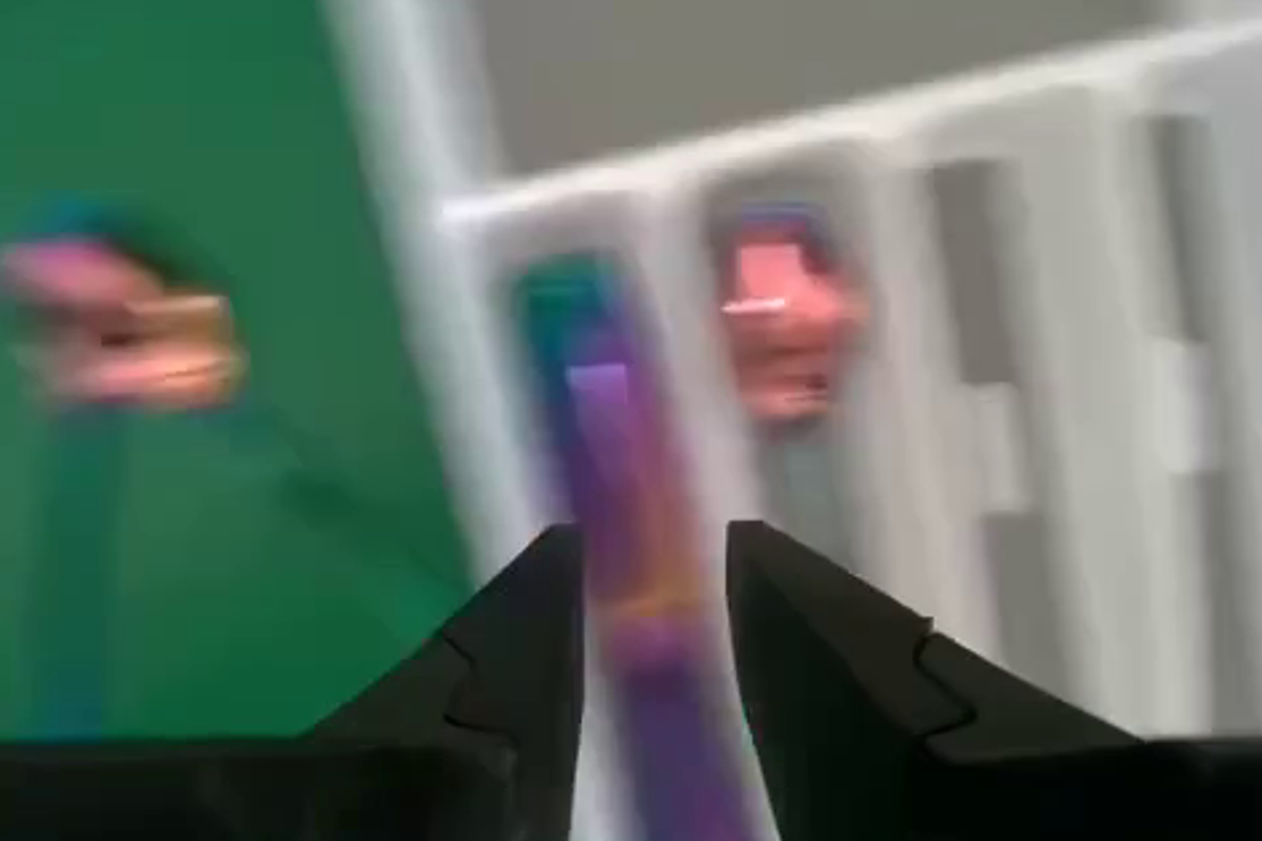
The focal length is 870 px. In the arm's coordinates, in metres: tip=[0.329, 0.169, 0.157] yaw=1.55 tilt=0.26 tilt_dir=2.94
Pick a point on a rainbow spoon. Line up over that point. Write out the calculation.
Rainbow spoon: at (609, 444)
Going straight down, the gripper lands at: (591, 441)
Error right in the image ≈ 0.005 m
Error up in the image ≈ -0.001 m
Image right, in the arm's axes = (cos(yaw), sin(yaw)) = (cos(1.55), sin(1.55)) = (0.021, 1.000)
Image up, in the arm's axes = (-sin(yaw), cos(yaw)) = (-1.000, 0.021)
Move = error right × image right + error up × image up = 0.005 × (0.021, 1.000) + (-0.001) × (-1.000, 0.021) = (0.001, 0.005) m
New position = tip + move = (0.329, 0.169) + (0.001, 0.005) = (0.330, 0.174) m
Distance to move = √(0.001² + 0.005²) = 0.005 m
Already lined up (within 0.02 m)? 0.005 < 0.02, so yes
